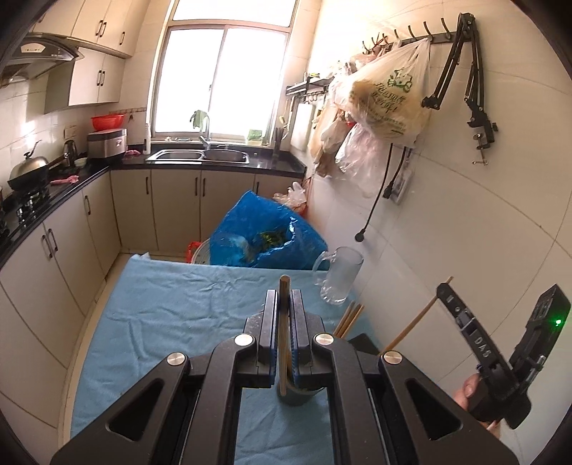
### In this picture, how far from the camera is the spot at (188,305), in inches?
19.5

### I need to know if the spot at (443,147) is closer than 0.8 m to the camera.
yes

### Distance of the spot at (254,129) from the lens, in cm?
180.5

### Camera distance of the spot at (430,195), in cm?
49.3

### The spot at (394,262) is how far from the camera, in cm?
63.4

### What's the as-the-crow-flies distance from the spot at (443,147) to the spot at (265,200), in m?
0.667

